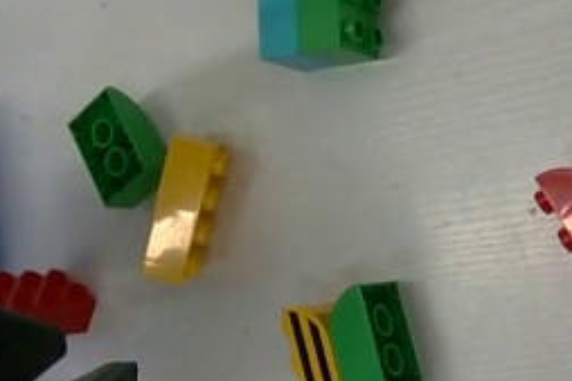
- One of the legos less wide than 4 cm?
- yep
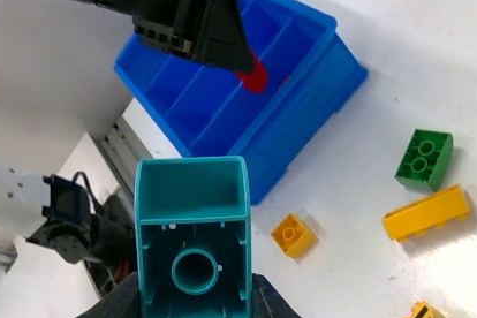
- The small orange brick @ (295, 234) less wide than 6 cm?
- yep
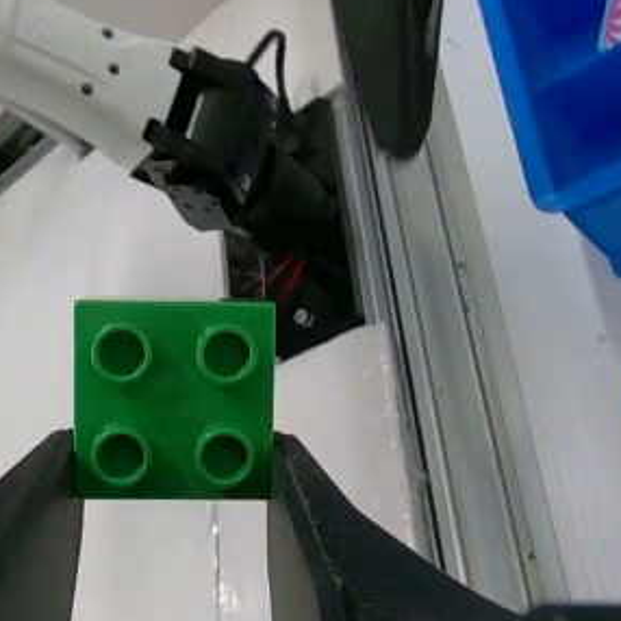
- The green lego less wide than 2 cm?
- nope
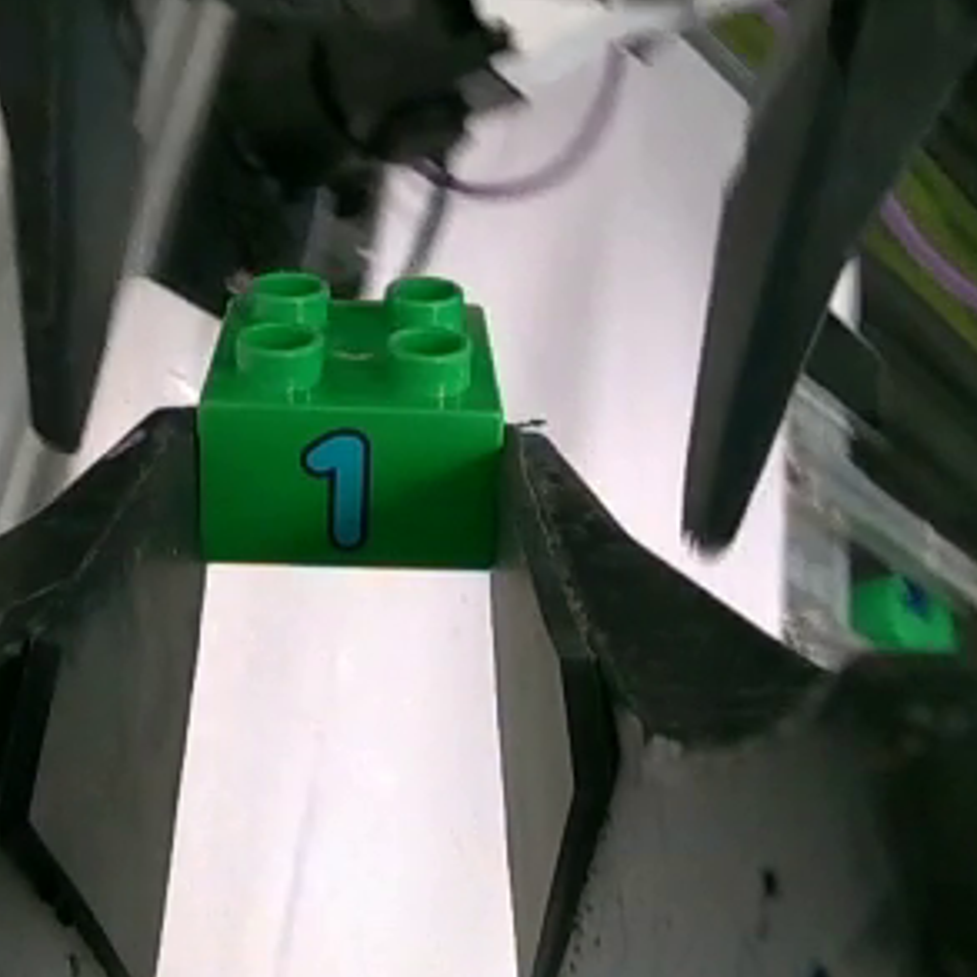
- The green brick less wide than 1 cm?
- nope
